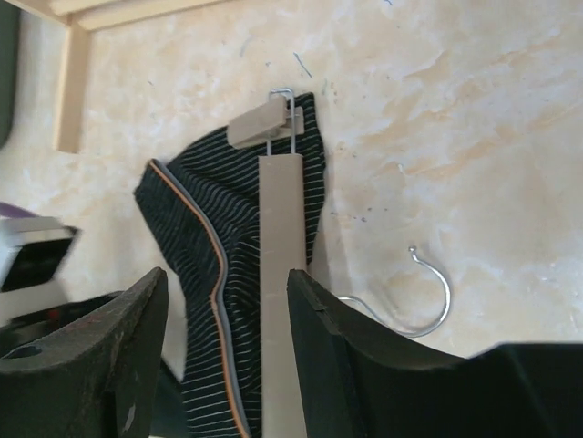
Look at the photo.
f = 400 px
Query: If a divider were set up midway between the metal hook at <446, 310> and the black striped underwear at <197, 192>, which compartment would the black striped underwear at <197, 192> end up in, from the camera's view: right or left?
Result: left
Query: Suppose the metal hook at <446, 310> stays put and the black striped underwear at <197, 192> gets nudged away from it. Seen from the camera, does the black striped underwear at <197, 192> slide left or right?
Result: left
